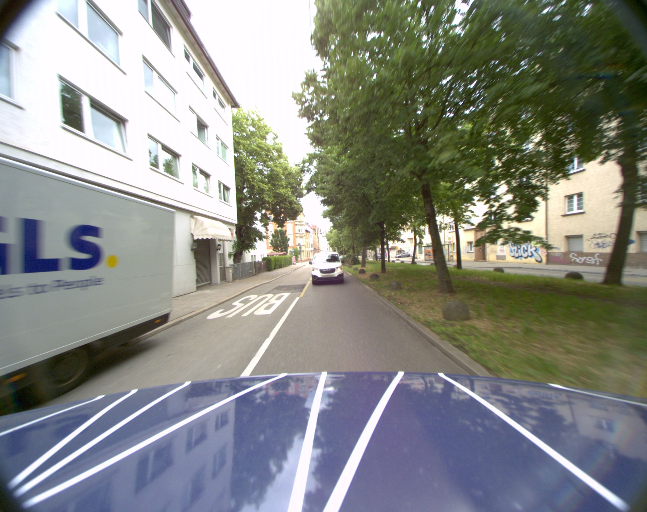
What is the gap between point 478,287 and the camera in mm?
7744

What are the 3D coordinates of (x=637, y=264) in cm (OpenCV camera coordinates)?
(1866, 34, 1357)

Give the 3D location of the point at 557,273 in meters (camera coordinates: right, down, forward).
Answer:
(14.44, 0.95, 14.12)

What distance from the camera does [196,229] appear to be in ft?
37.3

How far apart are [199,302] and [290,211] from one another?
14.5 meters

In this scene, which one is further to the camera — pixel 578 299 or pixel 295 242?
pixel 295 242

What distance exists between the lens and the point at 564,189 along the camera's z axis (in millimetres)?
17389

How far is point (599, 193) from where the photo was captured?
1516 cm

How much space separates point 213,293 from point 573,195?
25.6 meters

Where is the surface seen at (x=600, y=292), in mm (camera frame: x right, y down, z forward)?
(7304, 888, 6013)

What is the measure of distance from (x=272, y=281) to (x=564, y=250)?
22.6 m

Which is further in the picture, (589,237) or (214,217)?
(589,237)

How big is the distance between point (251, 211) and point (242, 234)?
2367mm

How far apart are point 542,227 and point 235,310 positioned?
2484 cm

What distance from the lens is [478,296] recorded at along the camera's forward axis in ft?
20.2

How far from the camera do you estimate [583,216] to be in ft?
53.2

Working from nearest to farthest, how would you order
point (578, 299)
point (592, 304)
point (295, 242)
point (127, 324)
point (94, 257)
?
point (94, 257) → point (127, 324) → point (592, 304) → point (578, 299) → point (295, 242)

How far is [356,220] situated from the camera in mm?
14132

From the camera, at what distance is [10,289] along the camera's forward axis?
7.53 ft

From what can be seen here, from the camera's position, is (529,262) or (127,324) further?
(529,262)

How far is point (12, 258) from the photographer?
7.56ft

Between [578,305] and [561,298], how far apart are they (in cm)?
111

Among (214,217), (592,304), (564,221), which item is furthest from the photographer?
(564,221)
